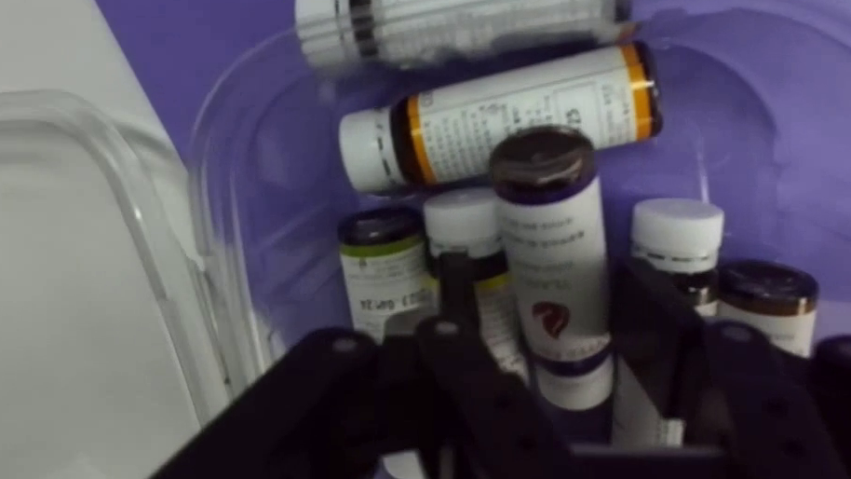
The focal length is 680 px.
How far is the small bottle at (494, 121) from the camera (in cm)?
16.7
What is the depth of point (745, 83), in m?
0.18
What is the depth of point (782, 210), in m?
0.19
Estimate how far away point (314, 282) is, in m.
0.21
